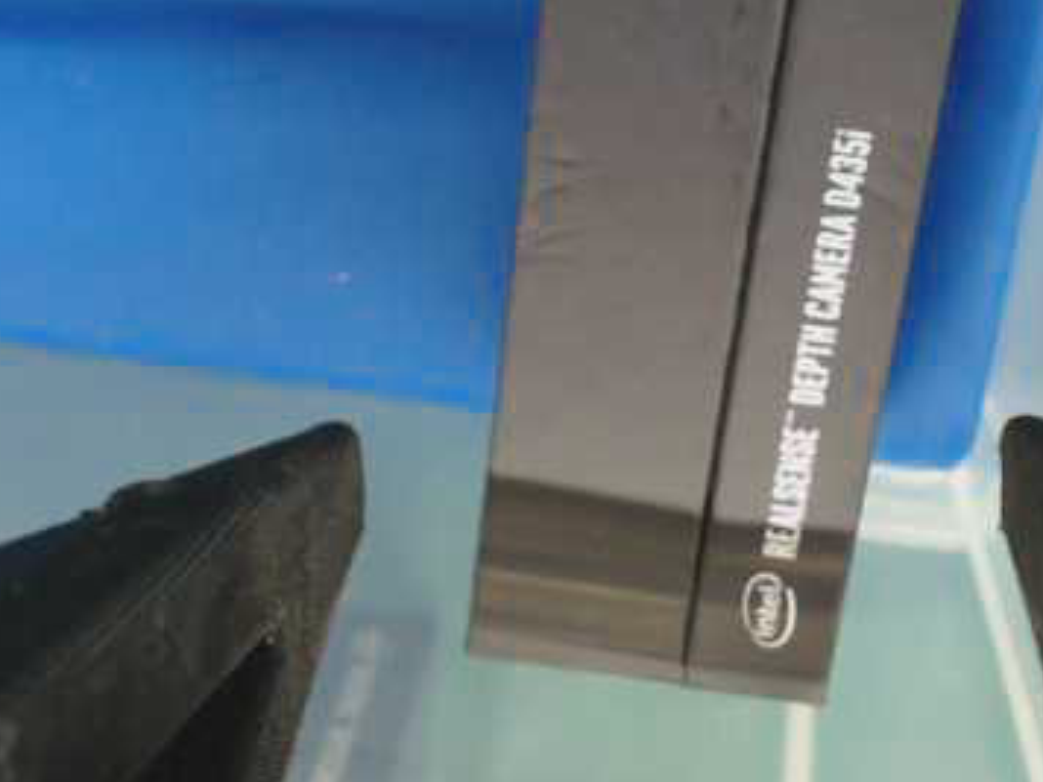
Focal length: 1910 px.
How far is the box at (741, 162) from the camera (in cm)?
24.7
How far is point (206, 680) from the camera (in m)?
0.121
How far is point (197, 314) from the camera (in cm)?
35.6
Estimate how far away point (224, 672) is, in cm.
12.6
